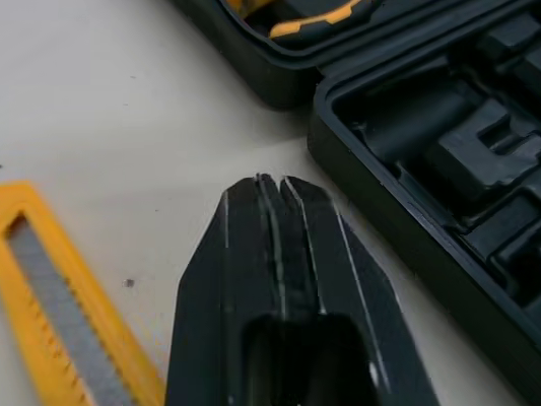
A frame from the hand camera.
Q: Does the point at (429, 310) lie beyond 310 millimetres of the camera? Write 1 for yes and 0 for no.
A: 0
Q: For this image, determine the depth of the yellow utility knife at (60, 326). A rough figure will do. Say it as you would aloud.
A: one hundred twenty millimetres
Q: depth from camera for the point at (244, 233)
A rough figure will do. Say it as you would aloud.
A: sixty-seven millimetres
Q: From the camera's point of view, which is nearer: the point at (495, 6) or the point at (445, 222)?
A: the point at (445, 222)
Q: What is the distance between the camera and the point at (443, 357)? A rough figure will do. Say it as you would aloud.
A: one hundred twenty-one millimetres
